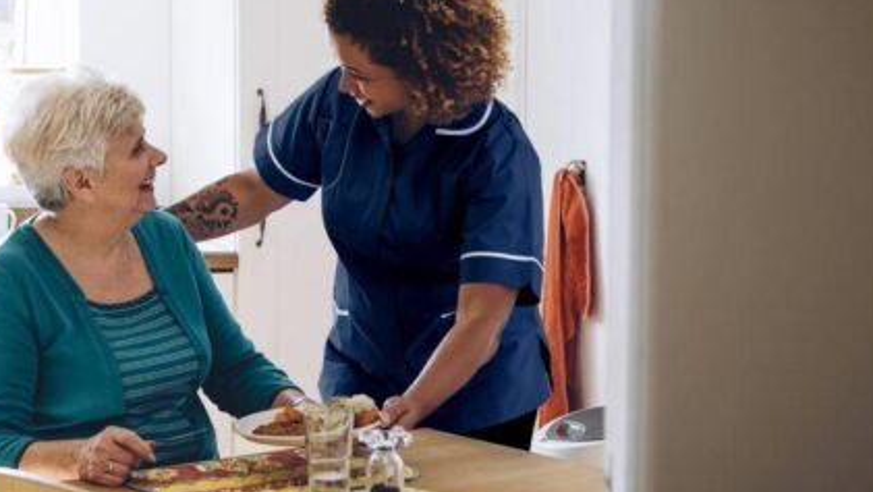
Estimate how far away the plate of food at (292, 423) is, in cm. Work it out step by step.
Edge pixels: (238, 434), (378, 412)
True span ≈ 18.8 cm
Apparent span = √((378 − 238)² + (434 − 412)²) = 142 px
Focal length ≈ 1670 px
Distance = focal length × true span / apparent span = 1670 × 18.8 / 142 = 221.1 cm
